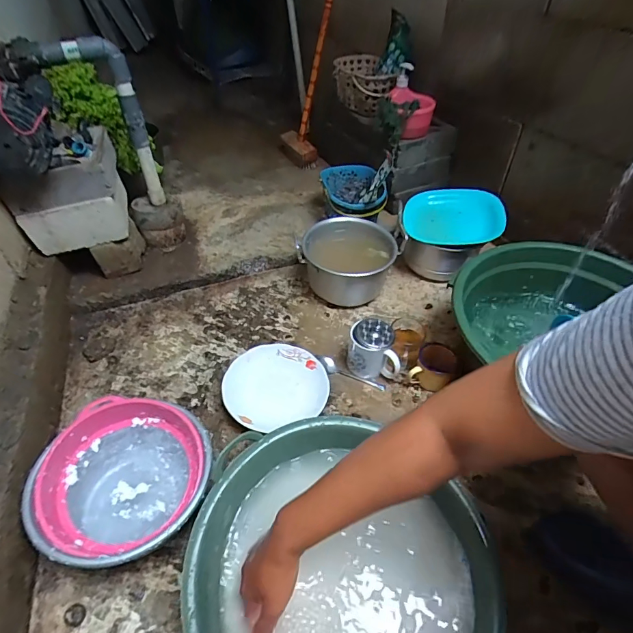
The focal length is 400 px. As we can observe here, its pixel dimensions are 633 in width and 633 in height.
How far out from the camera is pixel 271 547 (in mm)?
459

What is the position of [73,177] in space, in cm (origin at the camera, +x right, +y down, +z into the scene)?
(-47.2, -27.0, 78.0)

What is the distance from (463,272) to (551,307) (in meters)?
0.216

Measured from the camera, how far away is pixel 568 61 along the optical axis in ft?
2.636

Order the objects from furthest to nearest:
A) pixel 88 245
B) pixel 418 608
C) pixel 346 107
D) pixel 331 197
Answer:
pixel 346 107 → pixel 331 197 → pixel 88 245 → pixel 418 608

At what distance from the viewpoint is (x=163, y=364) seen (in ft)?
2.698

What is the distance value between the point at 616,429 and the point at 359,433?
37.2 cm

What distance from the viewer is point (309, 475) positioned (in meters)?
0.587

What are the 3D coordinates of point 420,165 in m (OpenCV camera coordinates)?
(0.288, -0.418, 1.110)

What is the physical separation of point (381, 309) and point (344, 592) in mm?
599

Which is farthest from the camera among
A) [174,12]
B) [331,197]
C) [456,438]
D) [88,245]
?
[174,12]

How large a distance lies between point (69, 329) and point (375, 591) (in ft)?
2.453

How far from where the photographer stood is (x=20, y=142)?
68.1cm

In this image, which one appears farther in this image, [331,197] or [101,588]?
[331,197]

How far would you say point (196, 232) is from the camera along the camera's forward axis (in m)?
1.102

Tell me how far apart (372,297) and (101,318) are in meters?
0.621

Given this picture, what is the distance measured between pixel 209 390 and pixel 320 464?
294 mm

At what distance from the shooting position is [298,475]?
58.4cm

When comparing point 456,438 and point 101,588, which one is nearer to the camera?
point 456,438

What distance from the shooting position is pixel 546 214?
3.179 feet

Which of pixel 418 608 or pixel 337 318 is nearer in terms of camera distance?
pixel 418 608

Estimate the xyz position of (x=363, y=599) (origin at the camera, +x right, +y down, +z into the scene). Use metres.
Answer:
(0.055, 0.336, 0.476)

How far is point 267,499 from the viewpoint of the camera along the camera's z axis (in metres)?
0.565
